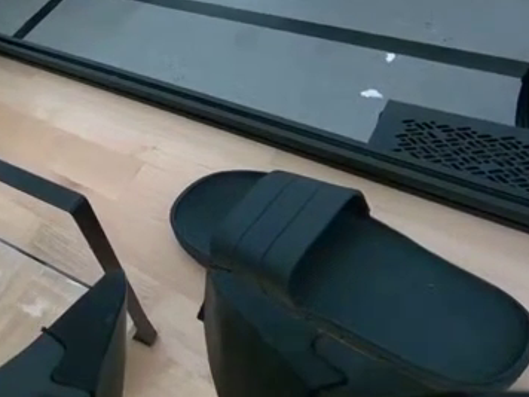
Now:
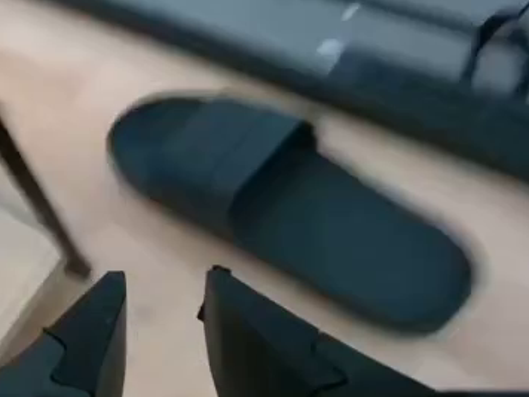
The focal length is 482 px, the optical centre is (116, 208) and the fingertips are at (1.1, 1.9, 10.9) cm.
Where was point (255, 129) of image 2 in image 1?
[312, 199]
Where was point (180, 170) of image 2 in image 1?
[241, 240]
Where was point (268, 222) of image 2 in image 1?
[328, 288]
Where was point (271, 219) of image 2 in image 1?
[331, 285]
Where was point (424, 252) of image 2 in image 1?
[481, 313]
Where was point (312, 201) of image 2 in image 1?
[369, 268]
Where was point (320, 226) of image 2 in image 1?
[379, 291]
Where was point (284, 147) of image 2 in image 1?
[340, 217]
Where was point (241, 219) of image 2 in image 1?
[301, 287]
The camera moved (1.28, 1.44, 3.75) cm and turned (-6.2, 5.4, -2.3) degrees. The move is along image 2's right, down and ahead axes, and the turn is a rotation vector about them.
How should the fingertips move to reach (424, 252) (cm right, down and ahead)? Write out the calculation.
Same point in image 1: (481, 313)
Lens distortion: small, but the parallax is too slight for a reliable depth
Estimated depth ≈ 26.7 cm
Right of the camera = (x − centre x) × depth / focal length = (424 − 116) × 26.7 / 482 = 17.1 cm
Down from the camera = (y − centre y) × depth / focal length = (252 − 208) × 26.7 / 482 = 2.4 cm
Offset = (right, down, depth) − fingertips = (17.1, 2.4, 26.7) − (1.1, 1.9, 10.9) = (16.0, 0.5, 15.8) cm
Between the fingers? no
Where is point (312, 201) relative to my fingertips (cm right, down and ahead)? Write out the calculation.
Same point in image 1: (369, 268)
Lens distortion: small
Without the rotation = (369, 268) rotated by (6.2, -5.4, 2.3) degrees = (310, 223)
Shift in y = 223 − 201 = 22 px
Pixels from centre = 223 − 208 = 15 px
Depth = (focal length × move down − pixels from centre × move ahead) / shift = (482 × 1.44 − 15 × 3.75) / 22 = (694.08 − 56.25) / 22 = 637.83 / 22 = 29.0 cm
Right of the camera = (x − centre x) × depth / focal length = (312 − 116) × 29.0 / 482 = 11.8 cm
Down from the camera = (y − centre y) × depth / focal length = (201 − 208) × 29.0 / 482 = -0.4 cm
Offset = (right, down, depth) − fingertips = (11.8, -0.4, 29.0) − (1.1, 1.9, 10.9) = (10.7, -2.3, 18.1) cm
Between the fingers? no
